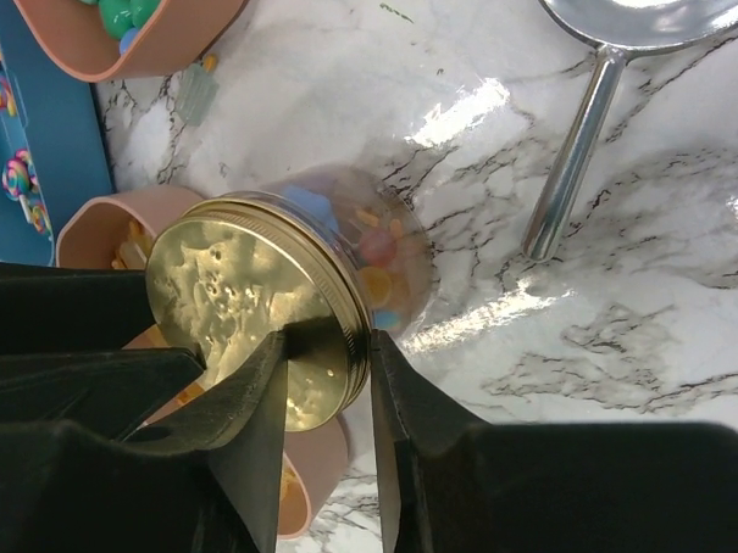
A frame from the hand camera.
how far the gold lid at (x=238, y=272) from gripper fingers
Answer: about 3.6 centimetres
Left or right of the claw is the metal spoon?
Answer: right
how far do the fingers have to go forward to get to the metal spoon
Answer: about 3.7 centimetres
